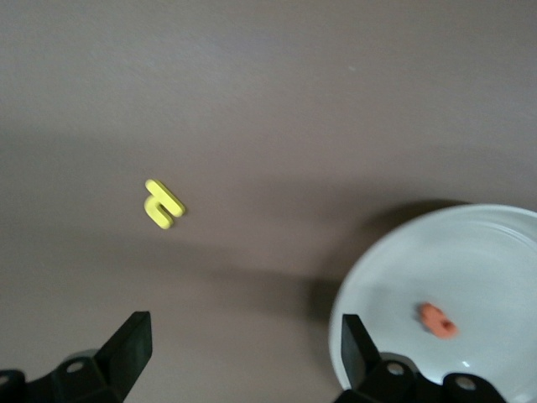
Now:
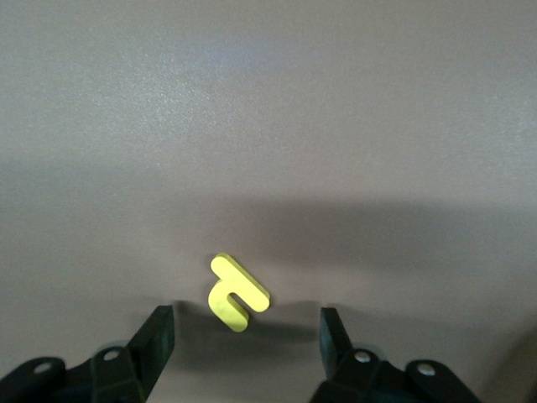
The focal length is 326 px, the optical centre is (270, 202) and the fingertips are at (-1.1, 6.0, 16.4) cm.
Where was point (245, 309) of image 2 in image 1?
[169, 215]
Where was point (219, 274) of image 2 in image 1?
[151, 192]
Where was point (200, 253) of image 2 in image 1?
[140, 178]
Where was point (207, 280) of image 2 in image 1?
[144, 194]
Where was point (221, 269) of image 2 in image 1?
[152, 189]
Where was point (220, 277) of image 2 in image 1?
[152, 193]
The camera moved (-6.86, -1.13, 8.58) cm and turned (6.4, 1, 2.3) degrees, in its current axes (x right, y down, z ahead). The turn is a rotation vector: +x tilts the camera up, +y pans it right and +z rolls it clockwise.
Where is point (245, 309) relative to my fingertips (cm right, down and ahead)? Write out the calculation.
In image 1: (169, 215)
Lens distortion: small
With the camera's turn undone = (169, 215) rotated by (-6.4, -1, -2.3) degrees = (163, 256)
Shift in x = 163 - 245 = -82 px
Pixels from centre = 163 - 270 = -107 px
Depth = (focal length * move right - pixels from centre * move ahead) / shift = (326 * (-6.86) - (-107) * 8.58) / (-82) = (-2236.36 - (-918.06)) / (-82) = -1318.3 / (-82) = 16.1 cm
Right of the camera = (x - centre x) * depth / focal length = (245 - 270) * 16.1 / 326 = -1.2 cm
Down from the camera = (y - centre y) * depth / focal length = (309 - 202) * 16.1 / 326 = 5.3 cm
From the fingertips = (right, down, depth) - fingertips = (-1.2, 5.3, 16.1) - (-1.1, 6.0, 16.4) = (-0.1, -0.7, -0.3) cm
Between the fingers? yes
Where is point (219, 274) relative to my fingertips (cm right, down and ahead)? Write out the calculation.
In image 1: (151, 192)
Lens distortion: small
With the camera's turn undone = (151, 192) rotated by (-6.4, -1, -2.3) degrees = (144, 233)
Shift in x = 144 - 219 = -75 px
Pixels from centre = 144 - 270 = -126 px
Depth = (focal length * move right - pixels from centre * move ahead) / shift = (326 * (-6.86) - (-126) * 8.58) / (-75) = (-2236.36 - (-1081.08)) / (-75) = -1155.28 / (-75) = 15.4 cm
Right of the camera = (x - centre x) * depth / focal length = (219 - 270) * 15.4 / 326 = -2.4 cm
Down from the camera = (y - centre y) * depth / focal length = (274 - 202) * 15.4 / 326 = 3.4 cm
From the fingertips = (right, down, depth) - fingertips = (-2.4, 3.4, 15.4) - (-1.1, 6.0, 16.4) = (-1.3, -2.6, -1.0) cm
Between the fingers? no
